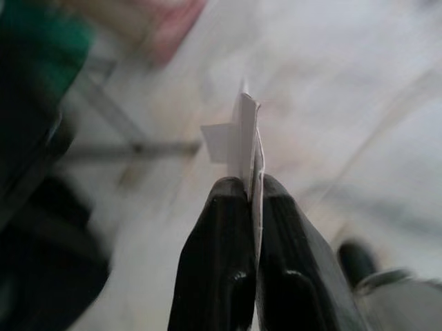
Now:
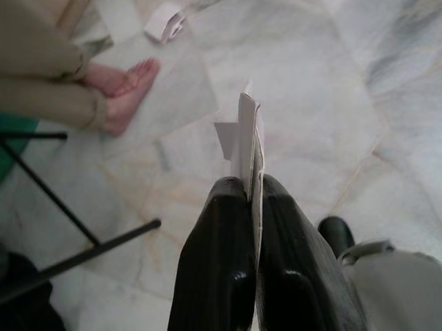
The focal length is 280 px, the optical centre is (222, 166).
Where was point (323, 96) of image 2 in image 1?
[369, 26]
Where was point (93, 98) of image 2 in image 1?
[145, 22]
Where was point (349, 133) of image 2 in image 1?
[394, 60]
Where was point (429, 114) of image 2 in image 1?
out of view
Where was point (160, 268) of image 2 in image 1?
[195, 194]
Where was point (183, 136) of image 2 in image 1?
[225, 69]
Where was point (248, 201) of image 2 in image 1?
on the gripper
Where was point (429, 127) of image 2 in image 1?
out of view
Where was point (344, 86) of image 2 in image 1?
[392, 15]
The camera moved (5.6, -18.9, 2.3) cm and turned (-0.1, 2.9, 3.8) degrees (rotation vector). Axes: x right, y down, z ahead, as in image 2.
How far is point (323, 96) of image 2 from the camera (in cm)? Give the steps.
Match in image 1: (369, 26)
Lens distortion: small
With the camera's turn undone = (369, 26) rotated by (0.1, -2.9, -3.8) degrees = (342, 20)
Disparity in y = 20 − 96 = -76 px
Pixels from centre = 20 − 166 = -146 px
Depth = (focal length × move down − pixels from centre × move ahead) ÷ disparity = (280 × (-18.9) − (-146) × 2.3) ÷ (-76) = (-5292 − (-335.8)) ÷ (-76) = -4956.2 ÷ (-76) = 65.2 cm
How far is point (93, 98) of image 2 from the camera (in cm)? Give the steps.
Match in image 1: (145, 22)
Lens distortion: small
With the camera's turn undone = (145, 22) rotated by (0.1, -2.9, -3.8) degrees = (120, 25)
Disparity in y = 25 − 98 = -73 px
Pixels from centre = 25 − 166 = -141 px
Depth = (focal length × move down − pixels from centre × move ahead) ÷ disparity = (280 × (-18.9) − (-141) × 2.3) ÷ (-73) = (-5292 − (-324.3)) ÷ (-73) = -4967.7 ÷ (-73) = 68.1 cm
